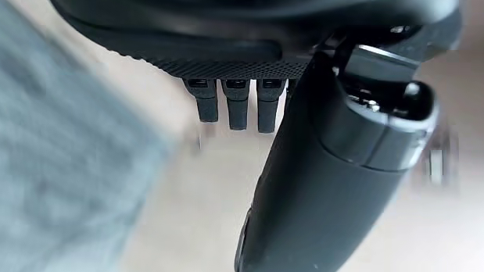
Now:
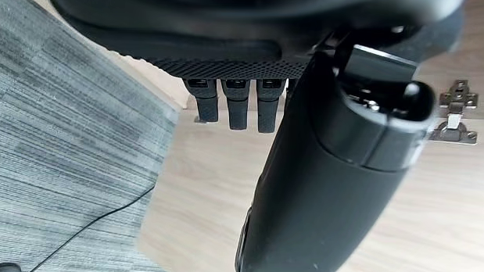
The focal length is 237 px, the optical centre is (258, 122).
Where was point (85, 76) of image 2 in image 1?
[89, 95]
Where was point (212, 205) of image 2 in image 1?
[200, 230]
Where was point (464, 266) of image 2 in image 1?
out of view
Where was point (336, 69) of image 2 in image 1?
on the gripper
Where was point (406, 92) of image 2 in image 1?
on the gripper
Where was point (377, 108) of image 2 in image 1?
on the gripper
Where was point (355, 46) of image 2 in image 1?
on the gripper
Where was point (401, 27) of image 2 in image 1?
on the gripper
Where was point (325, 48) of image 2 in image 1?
on the gripper
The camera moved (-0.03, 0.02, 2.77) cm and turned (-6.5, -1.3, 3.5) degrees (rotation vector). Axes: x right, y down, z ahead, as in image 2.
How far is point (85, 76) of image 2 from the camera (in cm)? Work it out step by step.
Same point in image 1: (89, 95)
Lens distortion: small
Without the rotation = (89, 95) rotated by (6.5, 1.3, -3.5) degrees = (92, 78)
Parallax in x = 92 − 85 = 7 px, too small to triangulate
Estimated depth ≈ 61.0 cm
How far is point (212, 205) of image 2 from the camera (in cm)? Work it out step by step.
Same point in image 1: (200, 230)
Lens distortion: small
Without the rotation = (200, 230) rotated by (6.5, 1.3, -3.5) degrees = (214, 202)
Parallax in y = 202 − 205 = -3 px, too small to triangulate
Estimated depth ≈ 55.3 cm
